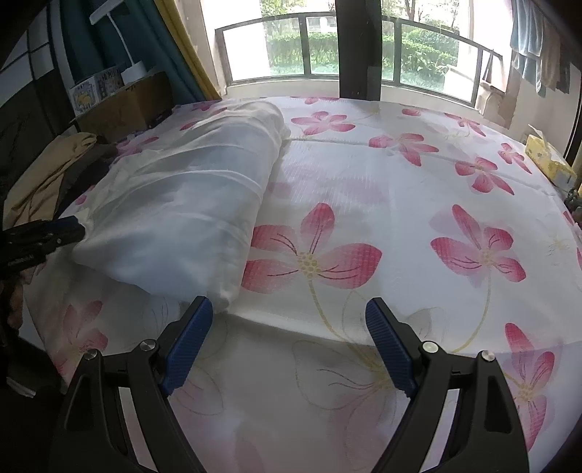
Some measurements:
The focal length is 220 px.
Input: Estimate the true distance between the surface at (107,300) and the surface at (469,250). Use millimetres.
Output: 318 mm
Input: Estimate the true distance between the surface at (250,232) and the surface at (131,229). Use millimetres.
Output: 92 mm
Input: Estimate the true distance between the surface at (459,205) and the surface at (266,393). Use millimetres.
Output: 227 mm
